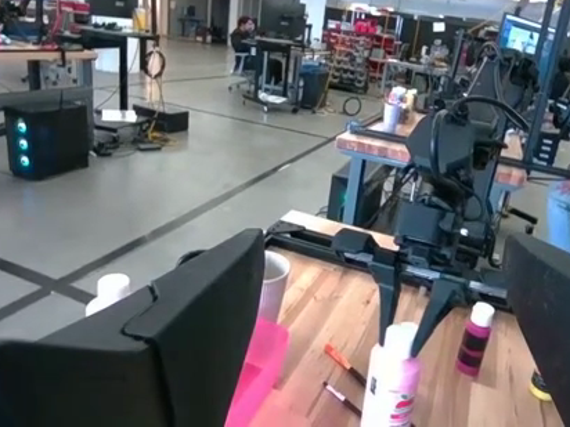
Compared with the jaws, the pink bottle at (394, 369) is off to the right.
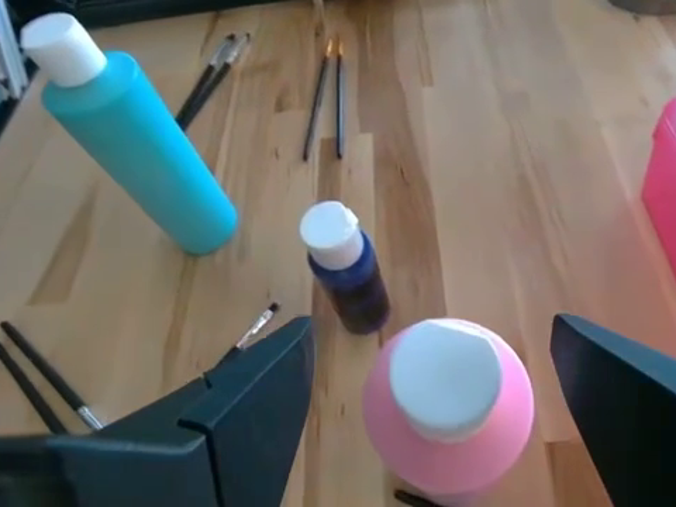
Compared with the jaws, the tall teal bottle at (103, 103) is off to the left.
